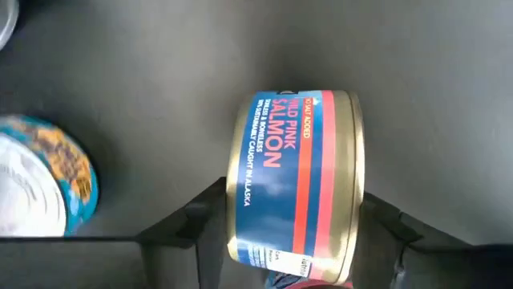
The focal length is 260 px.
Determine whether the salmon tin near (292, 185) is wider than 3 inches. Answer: Nope.
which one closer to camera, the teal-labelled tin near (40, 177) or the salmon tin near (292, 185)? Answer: The salmon tin.
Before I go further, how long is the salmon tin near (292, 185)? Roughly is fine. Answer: 3 inches.
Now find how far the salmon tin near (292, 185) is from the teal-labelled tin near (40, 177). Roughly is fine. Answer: 6 inches.
